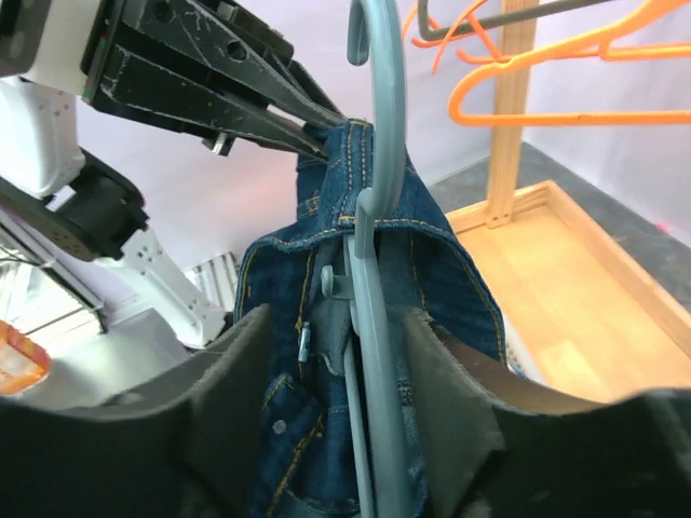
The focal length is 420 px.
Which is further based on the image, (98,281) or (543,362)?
(98,281)

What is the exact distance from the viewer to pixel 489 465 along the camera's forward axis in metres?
0.068

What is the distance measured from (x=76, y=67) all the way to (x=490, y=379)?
0.210 m

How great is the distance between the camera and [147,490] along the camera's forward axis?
60 millimetres

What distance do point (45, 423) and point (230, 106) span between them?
0.183 m

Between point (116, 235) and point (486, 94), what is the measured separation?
0.819 m

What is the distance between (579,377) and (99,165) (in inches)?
26.80

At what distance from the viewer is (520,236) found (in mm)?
789

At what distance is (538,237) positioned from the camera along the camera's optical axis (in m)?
0.777

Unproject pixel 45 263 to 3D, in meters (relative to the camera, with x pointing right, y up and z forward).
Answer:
(-0.552, -0.007, 0.774)

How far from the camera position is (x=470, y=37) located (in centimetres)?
83.7

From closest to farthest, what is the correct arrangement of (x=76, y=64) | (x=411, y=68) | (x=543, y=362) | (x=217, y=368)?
(x=217, y=368) → (x=76, y=64) → (x=543, y=362) → (x=411, y=68)

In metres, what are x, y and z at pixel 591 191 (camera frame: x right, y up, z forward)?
(0.492, 0.137, 0.831)

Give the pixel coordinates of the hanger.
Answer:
(380, 162)

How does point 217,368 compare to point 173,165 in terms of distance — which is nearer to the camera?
point 217,368

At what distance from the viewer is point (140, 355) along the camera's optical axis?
32.25 inches

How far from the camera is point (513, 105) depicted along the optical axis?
0.633 m

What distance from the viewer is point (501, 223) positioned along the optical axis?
80.8 centimetres
